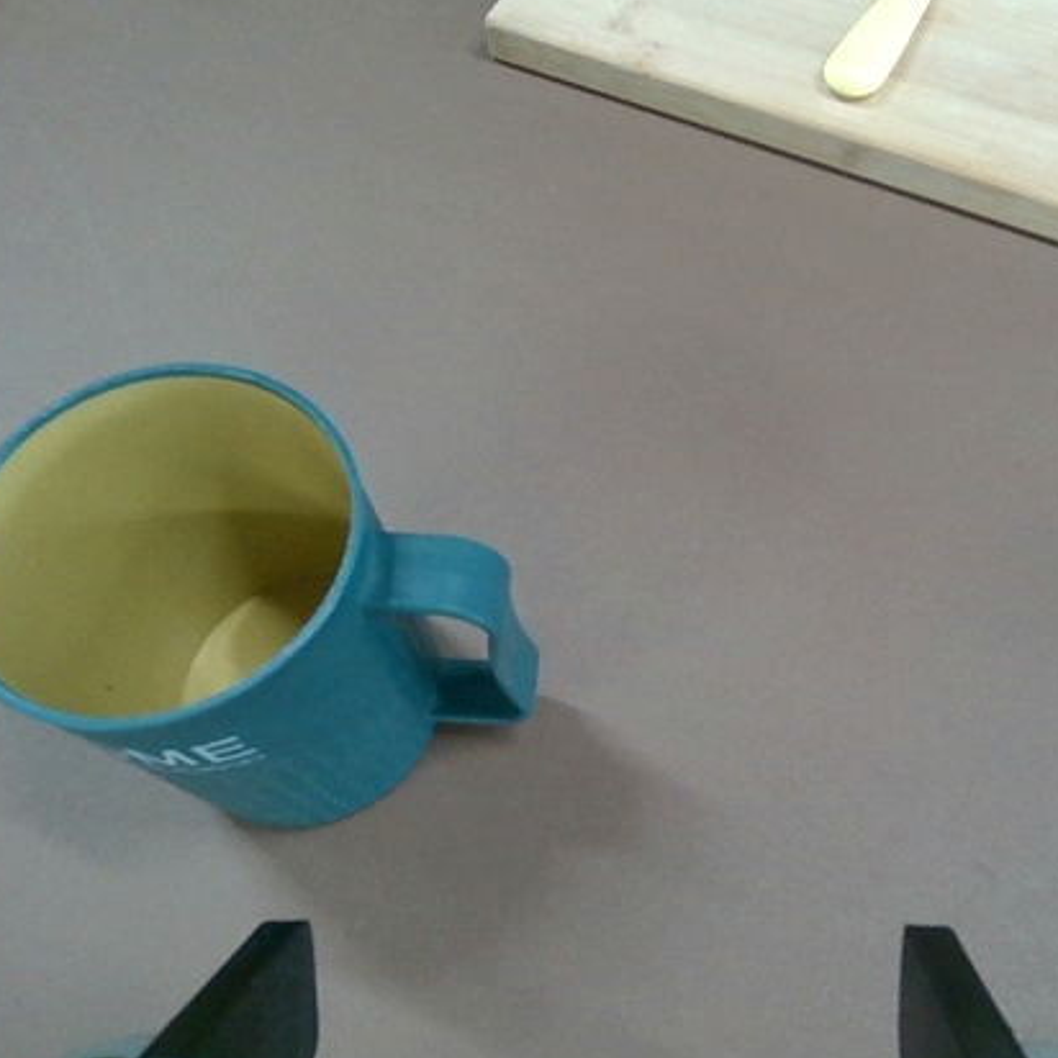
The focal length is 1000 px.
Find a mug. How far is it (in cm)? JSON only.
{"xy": [175, 581], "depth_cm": 26.5}
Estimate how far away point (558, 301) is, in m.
0.342
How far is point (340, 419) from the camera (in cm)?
32.3
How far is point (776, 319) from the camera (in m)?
0.338
